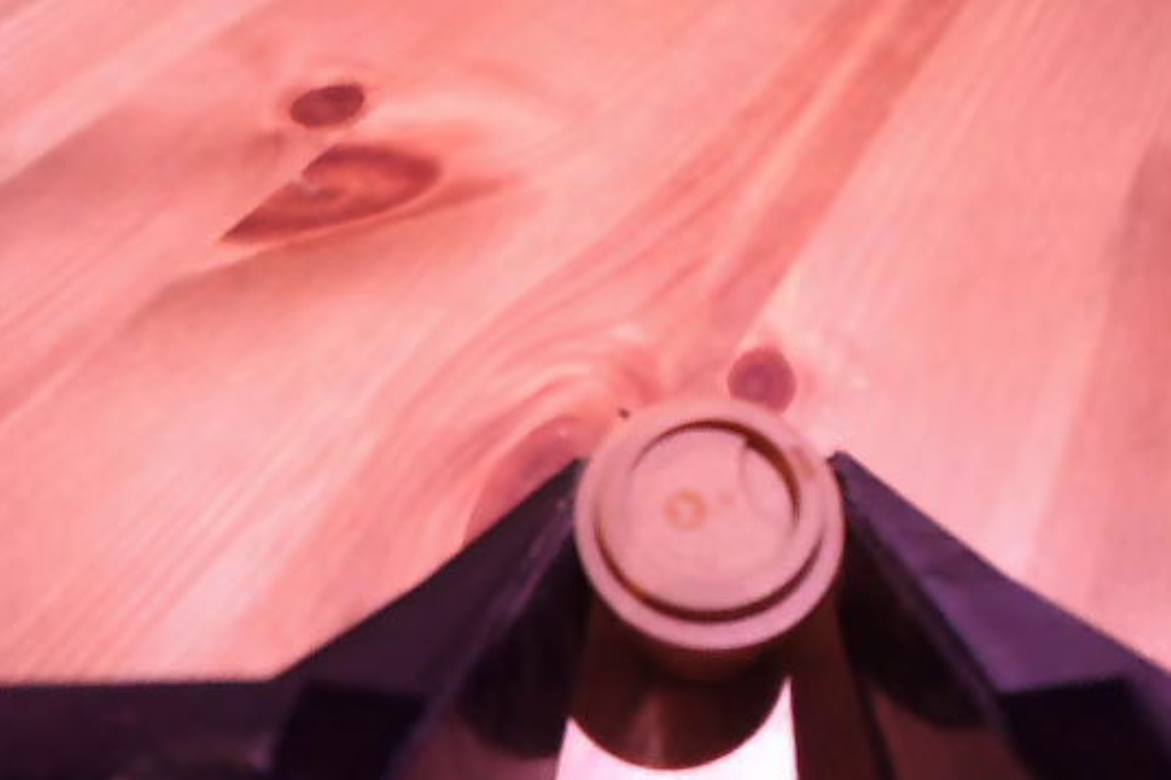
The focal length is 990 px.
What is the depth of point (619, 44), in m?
0.218
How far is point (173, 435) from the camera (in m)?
0.152
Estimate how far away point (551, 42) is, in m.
0.218
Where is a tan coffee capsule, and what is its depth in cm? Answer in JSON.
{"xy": [711, 516], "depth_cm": 10.6}
